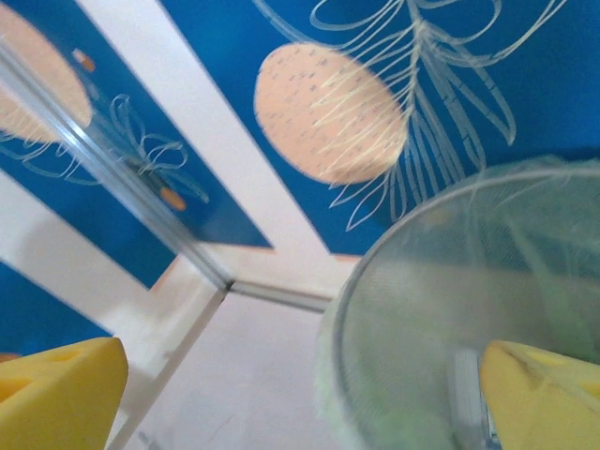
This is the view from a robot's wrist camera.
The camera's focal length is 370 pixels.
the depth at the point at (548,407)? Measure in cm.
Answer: Approx. 7.0 centimeters
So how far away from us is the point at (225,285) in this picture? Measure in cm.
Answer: Approx. 90.4 centimeters
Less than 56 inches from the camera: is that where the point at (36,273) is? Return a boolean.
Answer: True
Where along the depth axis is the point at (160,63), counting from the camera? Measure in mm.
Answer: Approx. 431 millimeters
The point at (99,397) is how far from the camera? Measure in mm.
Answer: Approx. 84 millimeters
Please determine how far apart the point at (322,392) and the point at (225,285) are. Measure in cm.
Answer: Approx. 67.8 centimeters
